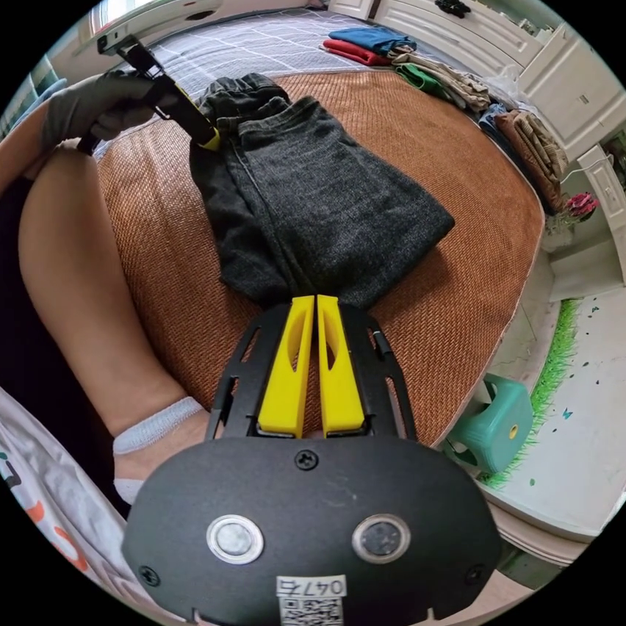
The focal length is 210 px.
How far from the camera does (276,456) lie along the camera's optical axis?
0.047 m

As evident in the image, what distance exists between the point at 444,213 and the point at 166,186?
0.329m

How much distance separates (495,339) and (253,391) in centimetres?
33.2

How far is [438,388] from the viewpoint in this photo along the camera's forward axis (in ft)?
0.642

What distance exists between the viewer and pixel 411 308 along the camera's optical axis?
203 mm

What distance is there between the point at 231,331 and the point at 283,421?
0.135 metres

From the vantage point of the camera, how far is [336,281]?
0.181 metres

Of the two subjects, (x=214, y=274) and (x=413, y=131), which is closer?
(x=214, y=274)

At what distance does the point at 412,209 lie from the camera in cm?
18.4

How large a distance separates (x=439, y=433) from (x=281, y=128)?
0.413 meters

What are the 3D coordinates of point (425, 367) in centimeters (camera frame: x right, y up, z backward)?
(11.8, -5.9, -19.6)

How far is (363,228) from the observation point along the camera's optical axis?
182mm

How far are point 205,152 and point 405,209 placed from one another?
0.807 ft

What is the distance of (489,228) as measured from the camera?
25.4cm

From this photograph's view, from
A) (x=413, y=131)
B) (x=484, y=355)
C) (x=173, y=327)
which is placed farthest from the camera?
(x=413, y=131)

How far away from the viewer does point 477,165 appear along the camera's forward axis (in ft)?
0.944

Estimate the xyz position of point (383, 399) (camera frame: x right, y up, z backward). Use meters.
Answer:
(0.025, -0.031, -0.067)

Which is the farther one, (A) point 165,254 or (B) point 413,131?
(B) point 413,131

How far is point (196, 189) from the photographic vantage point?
0.200 metres

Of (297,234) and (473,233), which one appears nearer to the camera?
(297,234)

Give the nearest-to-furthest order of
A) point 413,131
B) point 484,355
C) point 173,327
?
point 173,327
point 484,355
point 413,131

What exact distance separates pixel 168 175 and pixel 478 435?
90.9 centimetres

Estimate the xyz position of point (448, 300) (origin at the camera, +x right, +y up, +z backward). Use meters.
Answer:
(0.160, 0.013, -0.212)
